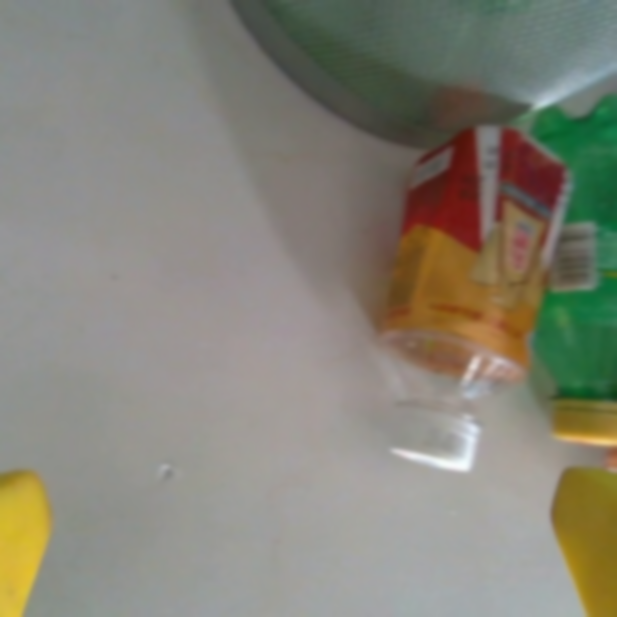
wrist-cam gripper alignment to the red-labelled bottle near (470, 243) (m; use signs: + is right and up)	(0.063, 0.013)
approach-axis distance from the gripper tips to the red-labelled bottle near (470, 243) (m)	0.107
